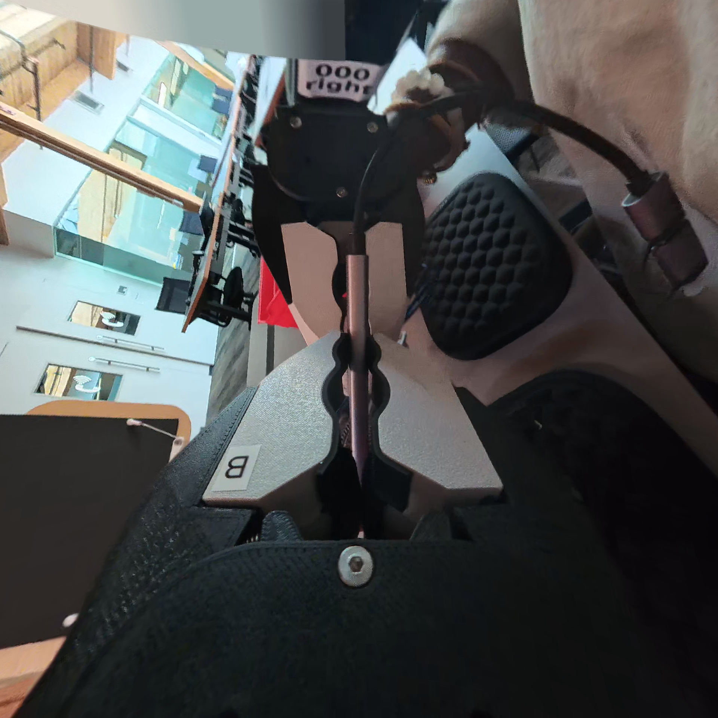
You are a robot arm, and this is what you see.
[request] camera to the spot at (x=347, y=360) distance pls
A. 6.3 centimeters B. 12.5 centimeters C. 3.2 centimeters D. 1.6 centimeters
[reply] B. 12.5 centimeters
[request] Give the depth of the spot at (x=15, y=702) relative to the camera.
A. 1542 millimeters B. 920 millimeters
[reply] A. 1542 millimeters
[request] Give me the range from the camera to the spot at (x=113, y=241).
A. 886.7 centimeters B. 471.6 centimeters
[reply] B. 471.6 centimeters
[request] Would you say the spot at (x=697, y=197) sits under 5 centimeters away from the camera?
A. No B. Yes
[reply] A. No
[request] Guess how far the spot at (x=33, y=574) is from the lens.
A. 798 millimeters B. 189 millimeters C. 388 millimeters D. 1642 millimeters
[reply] C. 388 millimeters
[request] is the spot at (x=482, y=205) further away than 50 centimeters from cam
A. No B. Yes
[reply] A. No
